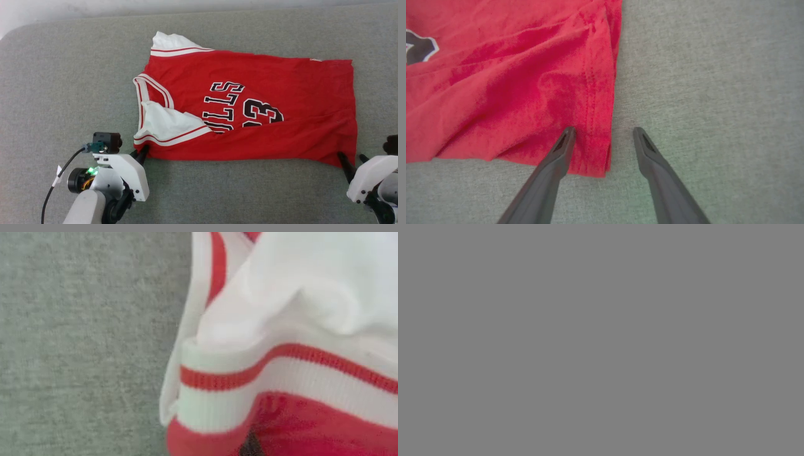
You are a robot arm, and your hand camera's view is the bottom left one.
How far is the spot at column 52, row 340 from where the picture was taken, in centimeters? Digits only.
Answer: 9.7
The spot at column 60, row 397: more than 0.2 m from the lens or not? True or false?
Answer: False
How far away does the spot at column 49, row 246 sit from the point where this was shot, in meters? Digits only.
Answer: 0.106
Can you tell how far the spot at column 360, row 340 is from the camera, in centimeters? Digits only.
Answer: 8.1
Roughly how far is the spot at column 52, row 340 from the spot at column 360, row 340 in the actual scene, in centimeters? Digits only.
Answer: 7.3
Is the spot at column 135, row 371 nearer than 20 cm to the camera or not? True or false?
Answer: True
